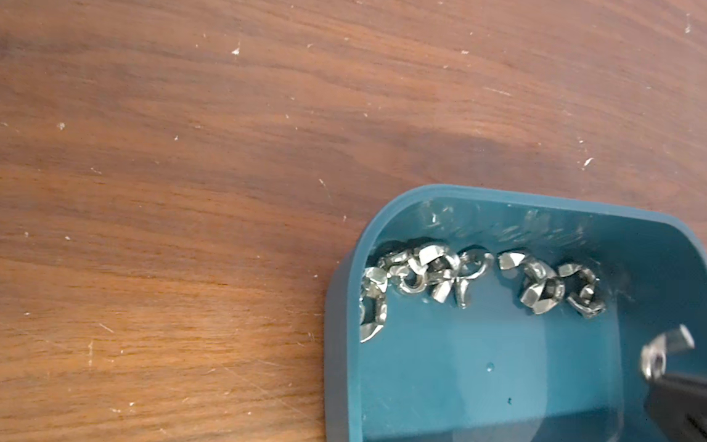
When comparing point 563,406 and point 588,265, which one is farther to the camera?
point 588,265

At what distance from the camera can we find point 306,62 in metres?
0.254

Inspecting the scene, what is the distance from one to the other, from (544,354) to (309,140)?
202 millimetres

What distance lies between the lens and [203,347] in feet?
0.641

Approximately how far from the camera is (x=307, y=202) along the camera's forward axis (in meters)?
0.234

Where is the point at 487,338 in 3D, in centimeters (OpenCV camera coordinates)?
(8.5, 7.1, 25.8)

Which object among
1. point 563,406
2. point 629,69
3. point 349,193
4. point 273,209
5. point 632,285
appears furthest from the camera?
point 629,69

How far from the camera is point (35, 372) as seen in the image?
0.167 m

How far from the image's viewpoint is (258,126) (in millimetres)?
233

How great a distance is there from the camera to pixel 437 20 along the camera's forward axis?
303mm

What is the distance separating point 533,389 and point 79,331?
0.264 m

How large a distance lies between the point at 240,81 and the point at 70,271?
0.123m

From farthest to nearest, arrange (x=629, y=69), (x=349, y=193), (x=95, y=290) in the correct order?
(x=629, y=69) → (x=349, y=193) → (x=95, y=290)

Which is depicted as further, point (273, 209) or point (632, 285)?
point (632, 285)

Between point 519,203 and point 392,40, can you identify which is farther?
point 392,40

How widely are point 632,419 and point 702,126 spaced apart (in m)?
0.287

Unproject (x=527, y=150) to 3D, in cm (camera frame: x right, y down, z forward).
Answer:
(12.5, -4.4, 31.3)

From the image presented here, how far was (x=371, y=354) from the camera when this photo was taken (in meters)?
0.224

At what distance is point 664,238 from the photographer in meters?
0.259

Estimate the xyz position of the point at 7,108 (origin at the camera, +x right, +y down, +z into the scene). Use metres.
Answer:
(-0.152, -0.045, 0.188)

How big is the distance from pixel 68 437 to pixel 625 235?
316 millimetres

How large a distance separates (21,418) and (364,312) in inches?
6.34

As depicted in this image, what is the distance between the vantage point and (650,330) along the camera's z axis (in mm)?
282
